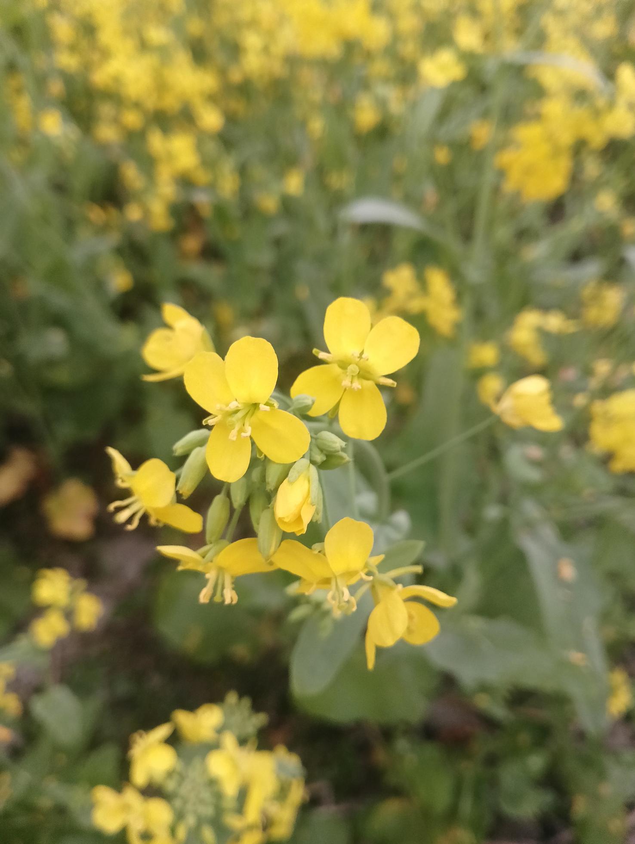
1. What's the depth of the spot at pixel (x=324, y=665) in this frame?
0.109 meters
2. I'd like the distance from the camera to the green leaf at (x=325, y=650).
0.111 meters
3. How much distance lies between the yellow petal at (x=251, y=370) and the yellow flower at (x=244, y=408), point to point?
0.005 meters
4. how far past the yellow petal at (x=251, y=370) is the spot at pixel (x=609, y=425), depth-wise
0.068 meters
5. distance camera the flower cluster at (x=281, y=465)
0.088 meters
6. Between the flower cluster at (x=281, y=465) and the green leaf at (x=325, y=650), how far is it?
0.038 meters
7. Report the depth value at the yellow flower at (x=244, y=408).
0.085 meters
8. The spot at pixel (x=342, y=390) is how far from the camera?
0.090 meters
